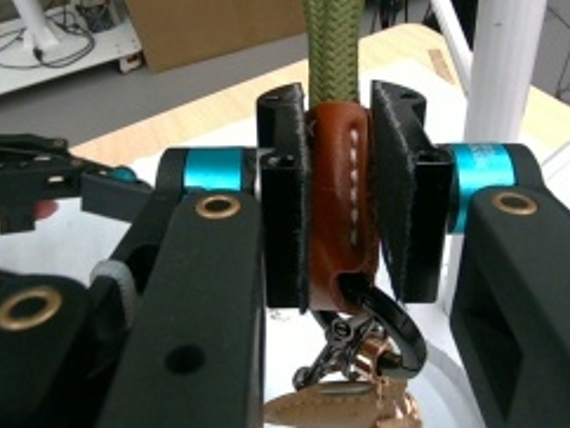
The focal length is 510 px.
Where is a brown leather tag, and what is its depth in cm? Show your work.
Position in the image: (342, 215)
Opposite edges: (343, 104), (343, 311)
Size in the image = 311 - 104 = 207 px
True size ≈ 4.2 cm
Distance = focal length × true size / size in the image = 510 × 4.2 / 207 = 10.3 cm
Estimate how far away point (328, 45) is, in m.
0.106
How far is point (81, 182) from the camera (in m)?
0.262
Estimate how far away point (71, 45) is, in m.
1.954
